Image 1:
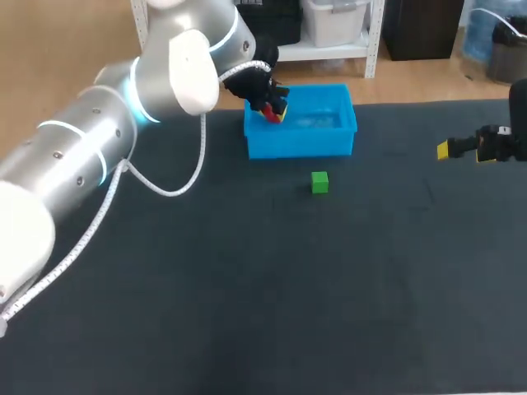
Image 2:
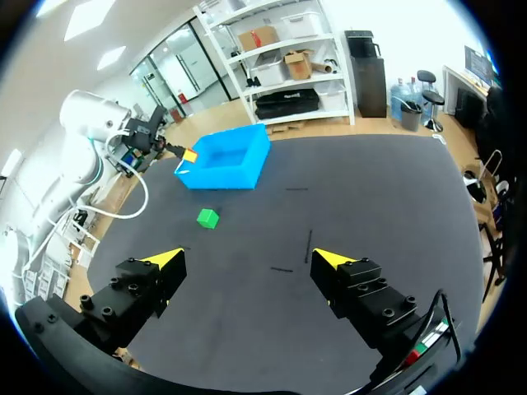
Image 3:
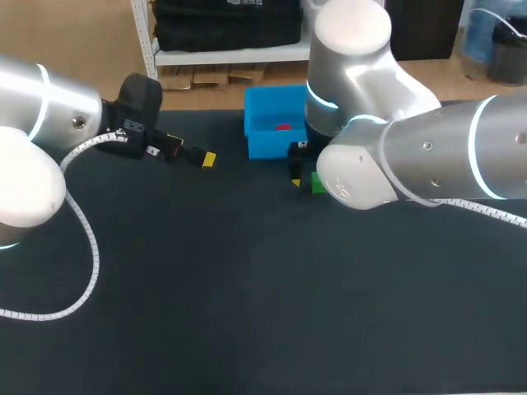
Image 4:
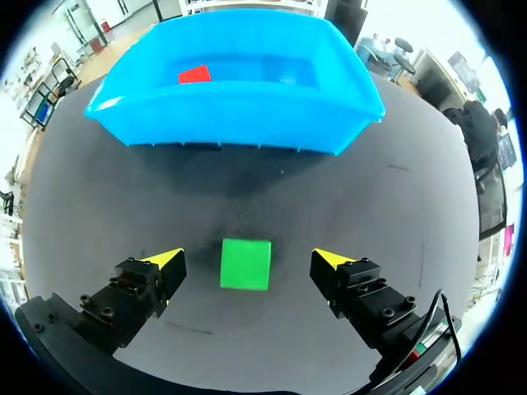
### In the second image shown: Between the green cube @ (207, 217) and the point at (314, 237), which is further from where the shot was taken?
the green cube @ (207, 217)

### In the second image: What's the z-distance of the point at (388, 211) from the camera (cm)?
approximately 23.2 centimetres

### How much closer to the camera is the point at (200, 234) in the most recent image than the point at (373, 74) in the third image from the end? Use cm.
96.6 centimetres

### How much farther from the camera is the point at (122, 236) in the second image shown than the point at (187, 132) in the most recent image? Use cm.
35.2 centimetres

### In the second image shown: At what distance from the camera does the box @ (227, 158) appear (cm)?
approximately 51.5 centimetres

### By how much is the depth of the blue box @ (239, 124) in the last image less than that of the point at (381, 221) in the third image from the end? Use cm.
11.3 centimetres

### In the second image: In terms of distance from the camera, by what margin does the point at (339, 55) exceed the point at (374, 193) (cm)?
approximately 96.9 centimetres

